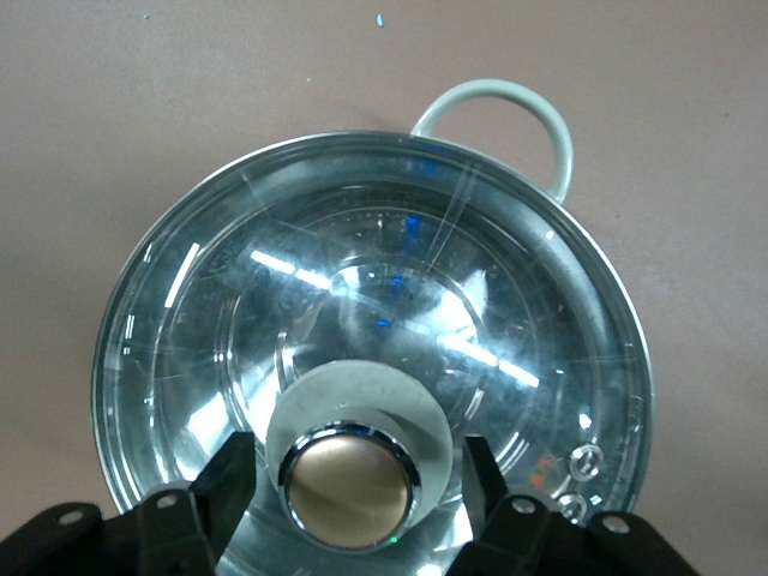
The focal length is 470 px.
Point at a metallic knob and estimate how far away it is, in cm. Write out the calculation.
Location: (349, 481)
Opposite edges: (297, 379), (414, 524)
Apparent size = √((414 − 297)² + (524 − 379)²) = 186 px
True size ≈ 6.1 cm
Distance = focal length × true size ÷ apparent size = 470 × 6.1 ÷ 186 = 15.4 cm
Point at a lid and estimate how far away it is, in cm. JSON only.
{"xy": [361, 276], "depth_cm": 24.6}
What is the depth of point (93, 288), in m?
0.341
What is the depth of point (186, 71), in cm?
31.7
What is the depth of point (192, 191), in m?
0.187
